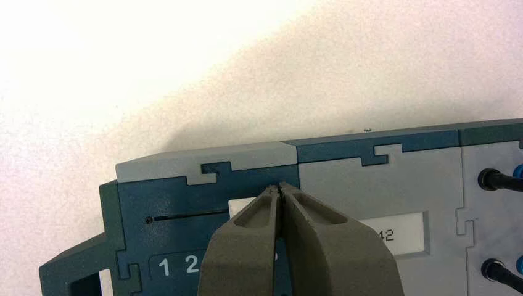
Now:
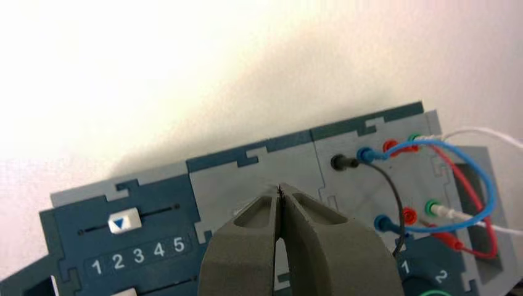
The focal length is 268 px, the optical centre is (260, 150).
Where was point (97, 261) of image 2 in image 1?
[165, 259]
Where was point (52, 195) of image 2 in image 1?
[117, 165]
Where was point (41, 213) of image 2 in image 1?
[101, 188]
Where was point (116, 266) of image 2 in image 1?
[188, 270]
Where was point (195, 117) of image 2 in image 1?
[277, 89]
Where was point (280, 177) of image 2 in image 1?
[411, 186]
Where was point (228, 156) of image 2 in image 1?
[351, 149]
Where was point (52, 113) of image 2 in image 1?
[107, 58]
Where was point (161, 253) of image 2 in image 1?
hidden
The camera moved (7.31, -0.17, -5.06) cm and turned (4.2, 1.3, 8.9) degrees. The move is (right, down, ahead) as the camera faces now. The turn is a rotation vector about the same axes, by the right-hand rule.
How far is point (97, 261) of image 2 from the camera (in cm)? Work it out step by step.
Match in image 1: (165, 259)
Lens distortion: small
Without the rotation = (165, 259) rotated by (-4.2, -1.3, -8.9) degrees = (175, 298)
Parallax in x = 175 − 97 = 78 px
Pixels from centre = 175 − 260 = -85 px
Depth = (focal length × move right − pixels from centre × move ahead) ÷ parallax = (268 × 7.31 − (-85) × (-5.06)) ÷ 78 = (1959.08 − 430.1) ÷ 78 = 1528.98 ÷ 78 = 19.6 cm
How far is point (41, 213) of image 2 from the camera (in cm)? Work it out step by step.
Match in image 1: (101, 188)
Lens distortion: small
Without the rotation = (101, 188) rotated by (-4.2, -1.3, -8.9) degrees = (100, 234)
Parallax in x = 100 − 41 = 59 px
Pixels from centre = 100 − 260 = -160 px
Depth = (focal length × move right − pixels from centre × move ahead) ÷ parallax = (268 × 7.31 − (-160) × (-5.06)) ÷ 59 = (1959.08 − 809.6) ÷ 59 = 1149.48 ÷ 59 = 19.5 cm
